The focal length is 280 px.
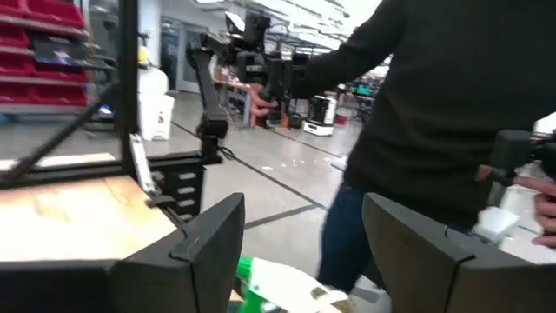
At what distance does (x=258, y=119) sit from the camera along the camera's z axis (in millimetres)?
680

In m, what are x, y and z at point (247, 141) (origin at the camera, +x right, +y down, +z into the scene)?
(-0.554, -0.301, 4.722)

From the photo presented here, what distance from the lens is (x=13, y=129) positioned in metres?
3.444

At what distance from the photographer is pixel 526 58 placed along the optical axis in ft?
1.576

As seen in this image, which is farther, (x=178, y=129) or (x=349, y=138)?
(x=349, y=138)

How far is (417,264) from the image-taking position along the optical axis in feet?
0.233

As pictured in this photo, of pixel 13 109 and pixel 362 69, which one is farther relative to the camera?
pixel 13 109

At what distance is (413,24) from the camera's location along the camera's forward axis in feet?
1.893

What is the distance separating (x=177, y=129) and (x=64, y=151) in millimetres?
1731

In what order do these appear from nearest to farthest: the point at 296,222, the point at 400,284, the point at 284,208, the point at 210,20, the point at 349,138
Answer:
the point at 400,284 < the point at 296,222 < the point at 284,208 < the point at 210,20 < the point at 349,138

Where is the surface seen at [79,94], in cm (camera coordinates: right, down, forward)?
(-287.6, -92.9, 398.6)

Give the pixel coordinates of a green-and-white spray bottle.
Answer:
(274,288)

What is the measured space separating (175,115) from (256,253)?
4067 millimetres

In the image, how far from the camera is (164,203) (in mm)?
611

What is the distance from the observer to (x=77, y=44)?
381.8 cm

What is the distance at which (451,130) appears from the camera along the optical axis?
55.1 centimetres

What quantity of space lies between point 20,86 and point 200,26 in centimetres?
286.7

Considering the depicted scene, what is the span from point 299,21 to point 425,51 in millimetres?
5427
